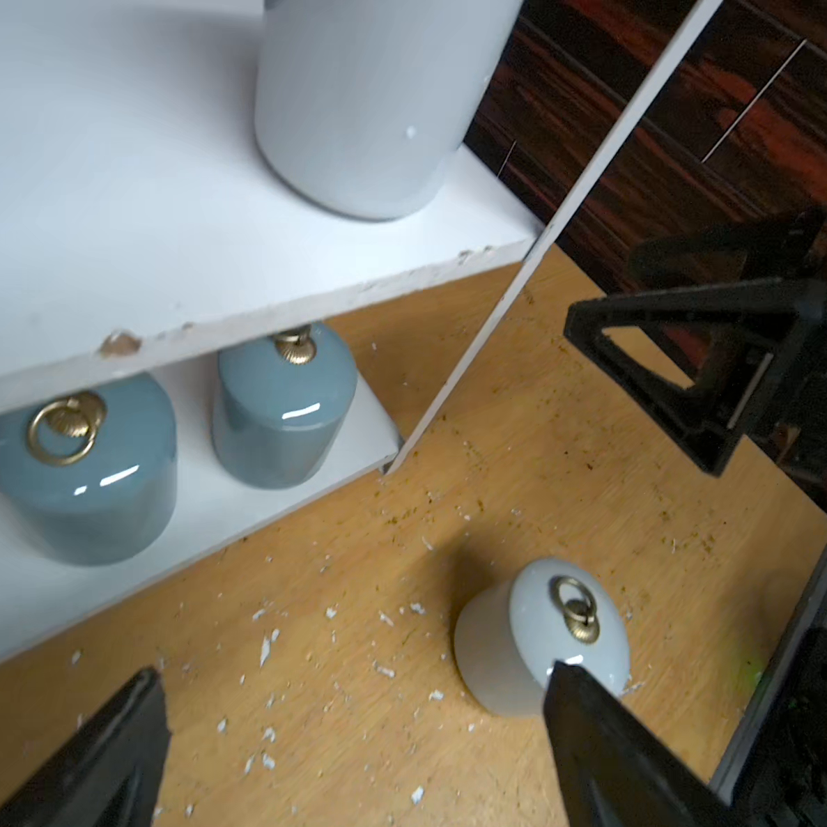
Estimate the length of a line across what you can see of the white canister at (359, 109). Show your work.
Actual size: about 7.3 cm
Edge pixels: (256, 109), (475, 109)
Size in the image = 475 - 256 = 219 px
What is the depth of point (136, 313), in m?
0.121
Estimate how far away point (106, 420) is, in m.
0.192
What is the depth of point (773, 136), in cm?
47.4
